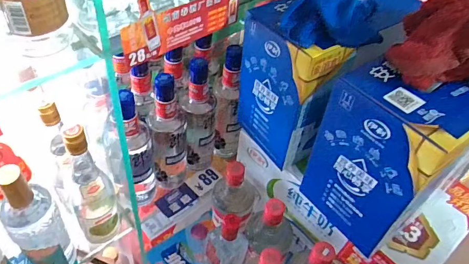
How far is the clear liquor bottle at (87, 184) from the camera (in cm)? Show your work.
Opposite edges: (69, 127), (107, 241)
Physical span ≈ 18.9 cm
Apparent span = √((107 - 69)² + (241 - 127)²) = 120 px
Focal length ≈ 370 px
Depth = focal length × physical span / apparent span = 370 × 18.9 / 120 = 58.3 cm
